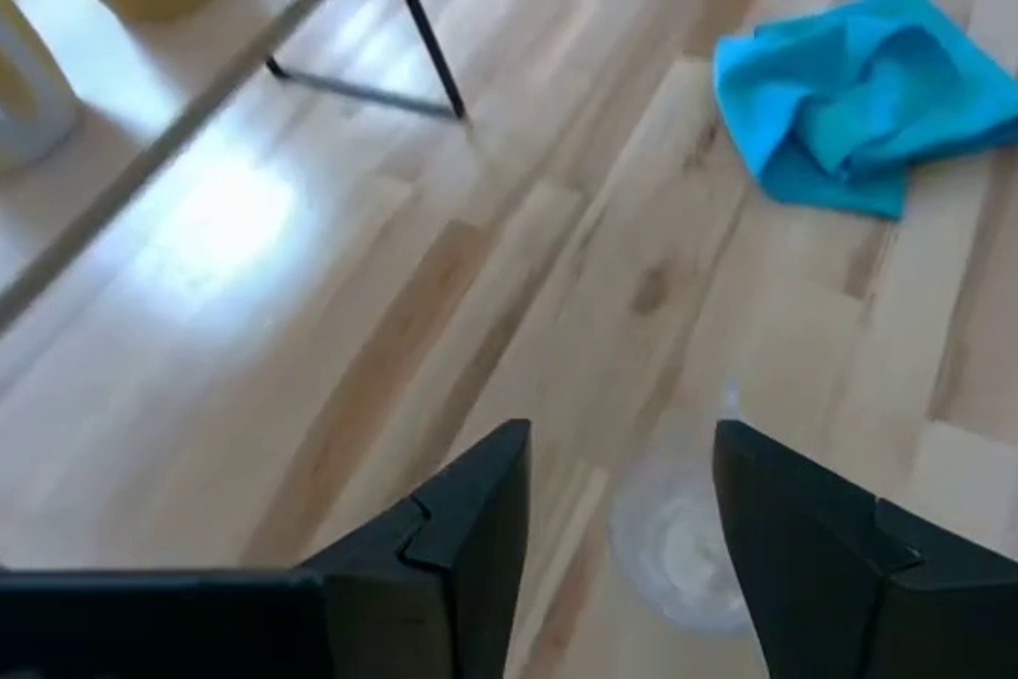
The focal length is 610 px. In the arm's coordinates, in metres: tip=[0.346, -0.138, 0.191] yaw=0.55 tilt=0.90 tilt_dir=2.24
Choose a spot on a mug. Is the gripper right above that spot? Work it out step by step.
Mug: at (21, 95)
Where the gripper would land: (669, 610)
Offset right in the picture ≈ -0.264 m
Offset up in the picture ≈ 0.195 m
Picture right, in the arm's axes = (cos(yaw), sin(yaw)) = (cos(0.55), sin(0.55)) = (0.853, 0.523)
Picture up, in the arm's axes = (-sin(yaw), cos(yaw)) = (-0.523, 0.853)
Move = offset right × picture right + offset up × picture up = -0.264 × (0.853, 0.523) + 0.195 × (-0.523, 0.853) = (-0.327, 0.028) m
Target = tip + move = (0.346, -0.138) + (-0.327, 0.028) = (0.019, -0.110) m
Distance to move = √((-0.327)² + 0.028²) = 0.328 m
Lined up (within 0.02 m)? 0.328 ≥ 0.02, so no
